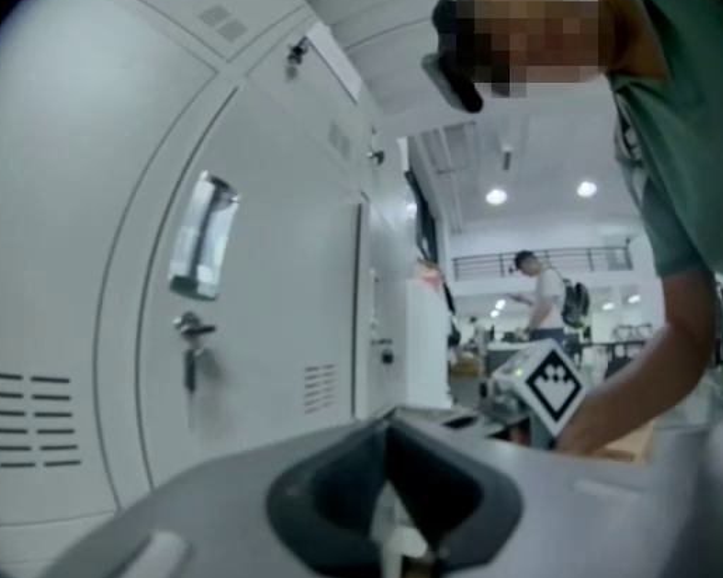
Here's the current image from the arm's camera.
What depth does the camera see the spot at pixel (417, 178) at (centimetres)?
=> 459.0
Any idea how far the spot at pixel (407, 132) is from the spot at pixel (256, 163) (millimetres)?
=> 1662
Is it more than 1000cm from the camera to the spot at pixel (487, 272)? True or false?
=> False.
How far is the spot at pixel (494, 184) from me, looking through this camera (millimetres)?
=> 4857
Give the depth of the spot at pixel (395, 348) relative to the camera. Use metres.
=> 0.495
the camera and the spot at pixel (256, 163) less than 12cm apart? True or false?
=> False.
